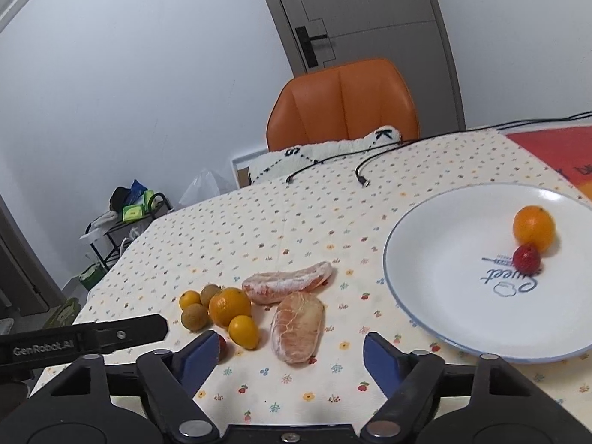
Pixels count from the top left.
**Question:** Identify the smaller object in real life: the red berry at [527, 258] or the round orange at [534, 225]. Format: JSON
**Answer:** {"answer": "red berry"}

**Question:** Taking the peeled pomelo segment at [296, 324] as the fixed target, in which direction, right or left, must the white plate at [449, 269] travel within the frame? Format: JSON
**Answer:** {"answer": "left"}

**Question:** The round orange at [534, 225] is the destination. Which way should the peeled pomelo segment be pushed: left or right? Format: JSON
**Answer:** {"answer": "right"}

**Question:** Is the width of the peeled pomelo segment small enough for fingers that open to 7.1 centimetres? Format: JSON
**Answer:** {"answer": true}

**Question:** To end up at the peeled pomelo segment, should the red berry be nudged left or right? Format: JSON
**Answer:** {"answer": "left"}

